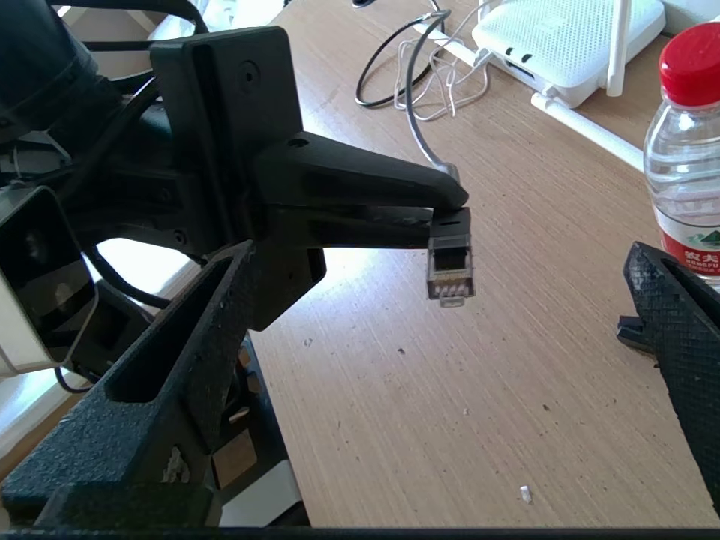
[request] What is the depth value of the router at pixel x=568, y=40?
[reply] 46.8 centimeters.
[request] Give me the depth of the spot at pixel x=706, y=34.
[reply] 19.1 centimeters.
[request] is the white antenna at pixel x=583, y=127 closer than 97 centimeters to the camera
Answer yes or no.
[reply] Yes.
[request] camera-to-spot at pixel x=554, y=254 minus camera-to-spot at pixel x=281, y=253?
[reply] 19.7 centimeters.
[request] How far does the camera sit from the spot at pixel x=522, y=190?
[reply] 45.2 centimeters.
